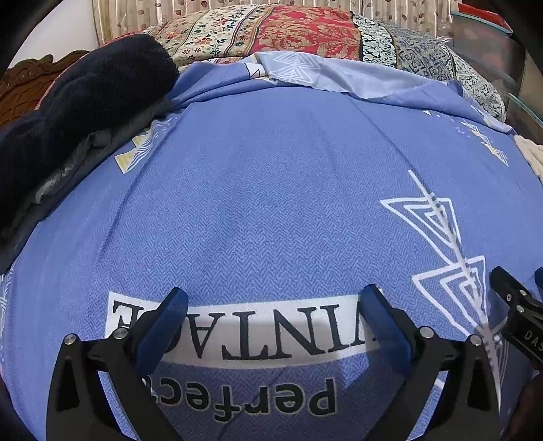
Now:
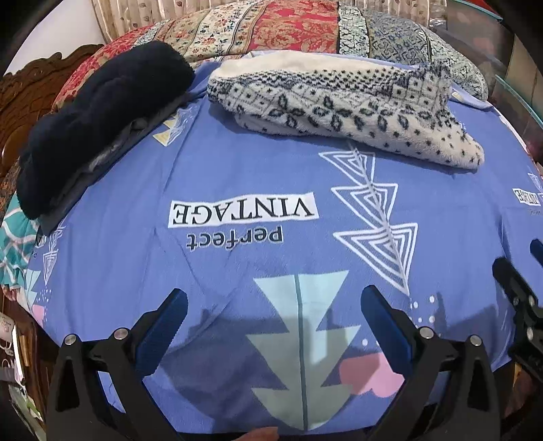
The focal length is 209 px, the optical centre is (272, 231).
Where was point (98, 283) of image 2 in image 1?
[37, 379]
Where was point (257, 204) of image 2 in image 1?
[276, 321]
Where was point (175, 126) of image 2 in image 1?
[144, 143]
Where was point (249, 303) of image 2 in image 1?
out of view
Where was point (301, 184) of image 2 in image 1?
[362, 267]
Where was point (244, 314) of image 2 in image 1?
out of view
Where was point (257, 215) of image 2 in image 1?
[277, 349]
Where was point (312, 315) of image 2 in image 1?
out of view
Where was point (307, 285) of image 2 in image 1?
out of view
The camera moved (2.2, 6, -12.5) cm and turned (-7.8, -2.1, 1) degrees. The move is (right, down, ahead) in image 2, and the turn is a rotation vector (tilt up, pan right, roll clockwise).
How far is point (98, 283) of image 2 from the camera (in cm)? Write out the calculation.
Match in image 1: (37, 379)
Lens distortion: too large to triangulate
Depth by eye ≈ 19.6 cm
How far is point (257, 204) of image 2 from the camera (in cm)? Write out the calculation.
Match in image 1: (276, 321)
Lens distortion: too large to triangulate
Depth by eye ≈ 22.7 cm
